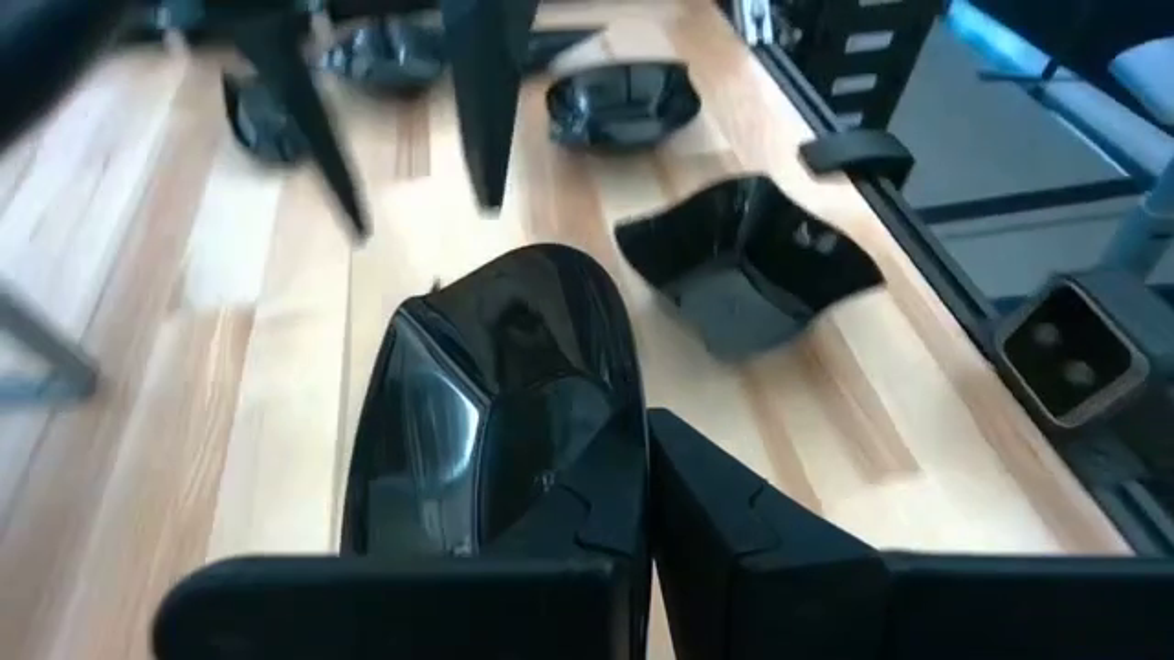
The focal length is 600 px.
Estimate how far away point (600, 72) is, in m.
0.357
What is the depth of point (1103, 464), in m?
0.218
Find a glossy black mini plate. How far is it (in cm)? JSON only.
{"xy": [747, 263], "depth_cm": 29.1}
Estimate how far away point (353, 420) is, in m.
0.245
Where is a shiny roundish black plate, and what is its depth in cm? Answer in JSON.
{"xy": [617, 103], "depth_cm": 34.5}
